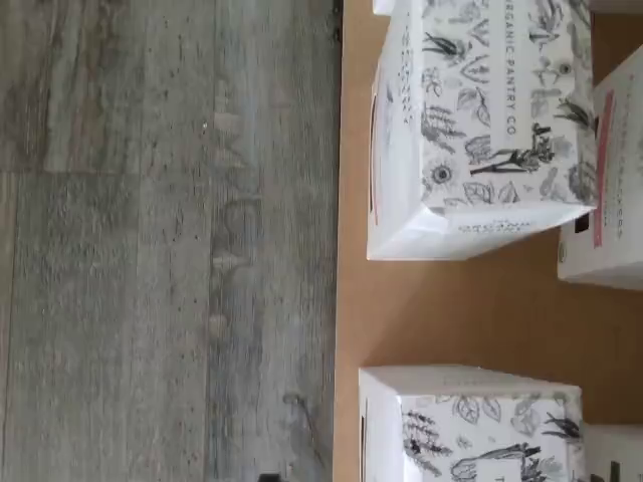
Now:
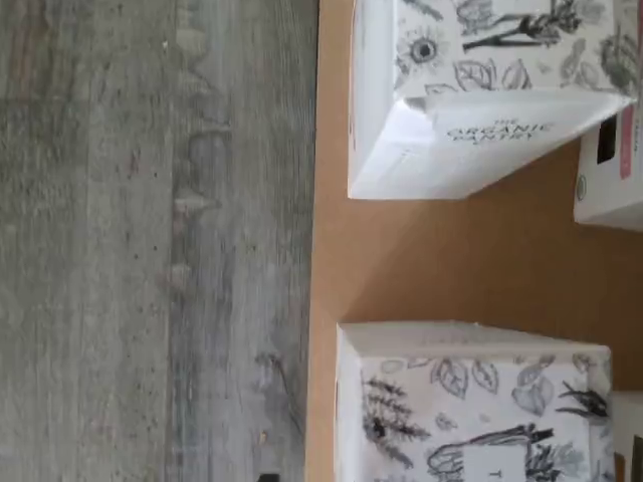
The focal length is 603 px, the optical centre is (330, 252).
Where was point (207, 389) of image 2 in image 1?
[240, 426]
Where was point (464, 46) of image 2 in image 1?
[471, 172]
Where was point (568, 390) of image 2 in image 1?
[550, 418]
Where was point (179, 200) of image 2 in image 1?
[216, 259]
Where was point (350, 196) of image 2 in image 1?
[368, 258]
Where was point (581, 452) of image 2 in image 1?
[560, 463]
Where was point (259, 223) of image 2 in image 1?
[286, 278]
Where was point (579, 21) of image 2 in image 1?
[552, 154]
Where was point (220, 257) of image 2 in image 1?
[252, 309]
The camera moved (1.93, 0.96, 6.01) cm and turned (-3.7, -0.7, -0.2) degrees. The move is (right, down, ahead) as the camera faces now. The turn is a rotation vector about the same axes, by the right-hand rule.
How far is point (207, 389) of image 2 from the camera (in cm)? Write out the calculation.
Match in image 1: (240, 426)
Lens distortion: small
With the camera's turn undone = (240, 426) rotated by (3.7, 0.7, 0.2) degrees = (248, 384)
Disparity in x = 248 - 207 = 41 px
Pixels from centre = 248 - 330 = -82 px
Depth = (focal length · move right - pixels from centre · move ahead) / disparity = (603 · 1.93 - (-82) · 6.01) / 41 = (1163.79 - (-492.82)) / 41 = 1656.61 / 41 = 40.4 cm
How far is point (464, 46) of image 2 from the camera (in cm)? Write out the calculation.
Match in image 1: (471, 172)
Lens distortion: small
With the camera's turn undone = (471, 172) rotated by (3.7, 0.7, 0.2) degrees = (481, 132)
Disparity in y = 132 - 46 = 86 px
Pixels from centre = 132 - 252 = -120 px
Depth = (focal length · move down - pixels from centre · move ahead) / disparity = (603 · 0.96 - (-120) · 6.01) / 86 = (578.88 - (-721.2)) / 86 = 1300.08 / 86 = 15.1 cm
